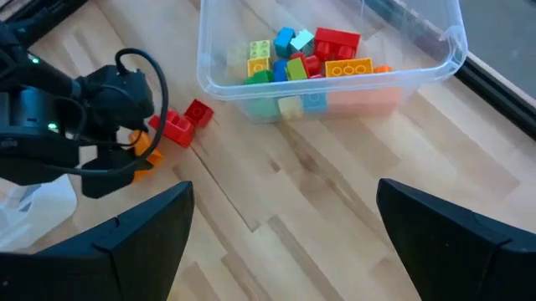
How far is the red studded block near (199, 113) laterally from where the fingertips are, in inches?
Left 4.4 in.
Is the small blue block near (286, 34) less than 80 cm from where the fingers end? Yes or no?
Yes.
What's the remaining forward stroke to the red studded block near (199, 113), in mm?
312 mm.
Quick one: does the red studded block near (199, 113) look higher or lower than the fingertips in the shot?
Higher.
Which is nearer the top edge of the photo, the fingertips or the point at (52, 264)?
The fingertips.
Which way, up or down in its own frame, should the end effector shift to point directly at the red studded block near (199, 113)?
Down.
